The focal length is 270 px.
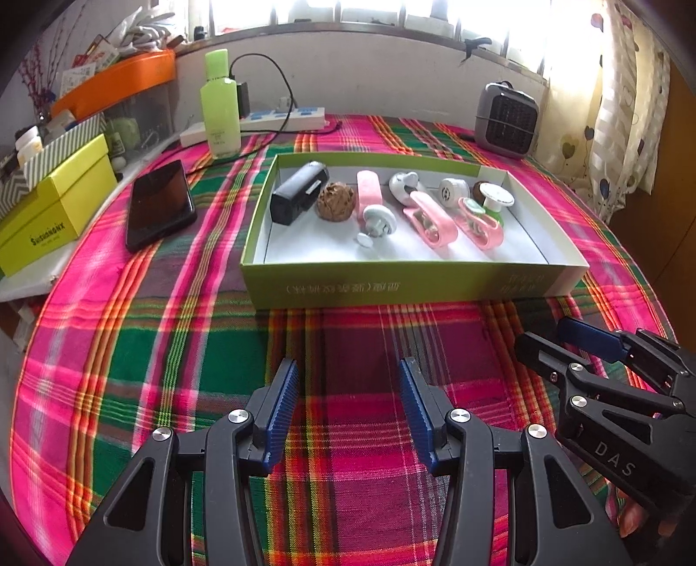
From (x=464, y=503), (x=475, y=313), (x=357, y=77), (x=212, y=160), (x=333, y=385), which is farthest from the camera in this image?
(x=357, y=77)

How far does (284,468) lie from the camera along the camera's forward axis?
99mm

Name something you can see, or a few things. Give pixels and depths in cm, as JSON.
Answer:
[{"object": "white mushroom-shaped knob", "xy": [377, 222], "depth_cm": 18.0}, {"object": "plaid cloth", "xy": [131, 357], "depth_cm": 12.3}, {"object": "flat black phone", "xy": [159, 205], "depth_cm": 20.8}, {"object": "black rectangular block", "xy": [300, 192], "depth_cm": 18.6}, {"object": "pink oblong clip", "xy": [369, 192], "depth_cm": 19.3}, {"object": "white power strip", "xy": [280, 117], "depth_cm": 35.1}]

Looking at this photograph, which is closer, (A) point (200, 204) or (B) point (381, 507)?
(B) point (381, 507)

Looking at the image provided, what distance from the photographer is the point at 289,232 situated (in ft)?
0.626

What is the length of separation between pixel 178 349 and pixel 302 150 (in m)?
0.270

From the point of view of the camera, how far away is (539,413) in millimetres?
113

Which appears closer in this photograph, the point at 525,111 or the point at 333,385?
the point at 333,385

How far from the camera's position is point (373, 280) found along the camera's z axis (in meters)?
0.135

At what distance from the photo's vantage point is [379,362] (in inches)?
5.28

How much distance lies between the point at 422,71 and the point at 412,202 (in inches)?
19.82

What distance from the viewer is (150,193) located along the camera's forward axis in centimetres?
22.1

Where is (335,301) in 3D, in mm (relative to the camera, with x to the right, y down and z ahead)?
(-7, 3, 147)

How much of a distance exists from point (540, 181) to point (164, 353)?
1.702ft

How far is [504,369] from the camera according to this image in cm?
13.2

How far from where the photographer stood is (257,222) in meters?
0.154

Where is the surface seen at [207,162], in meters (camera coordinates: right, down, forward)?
(-0.188, -0.178, 0.290)

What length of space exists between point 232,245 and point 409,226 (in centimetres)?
13.8
